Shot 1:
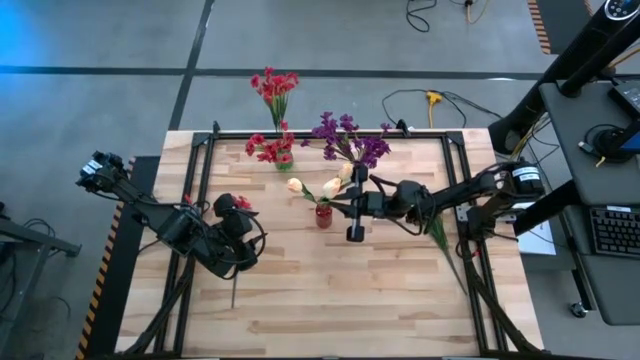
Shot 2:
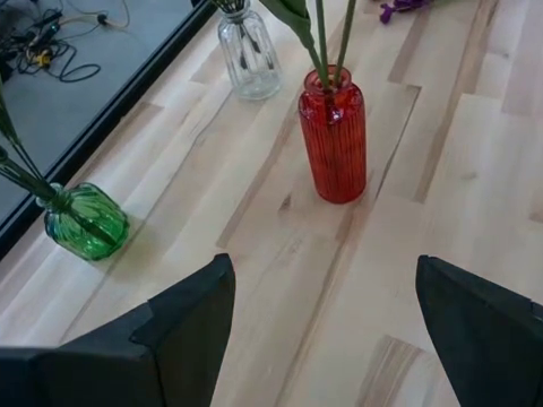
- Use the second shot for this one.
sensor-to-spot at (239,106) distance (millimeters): 471
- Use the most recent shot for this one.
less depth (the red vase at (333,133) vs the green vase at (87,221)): red vase
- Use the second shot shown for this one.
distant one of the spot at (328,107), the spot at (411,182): spot at (411,182)
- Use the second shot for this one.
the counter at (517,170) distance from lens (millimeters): 334
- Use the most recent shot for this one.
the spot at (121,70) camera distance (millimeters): 2118
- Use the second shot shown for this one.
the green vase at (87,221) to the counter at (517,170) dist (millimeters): 416
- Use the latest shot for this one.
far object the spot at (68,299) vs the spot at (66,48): spot at (66,48)
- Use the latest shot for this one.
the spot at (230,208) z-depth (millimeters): 389
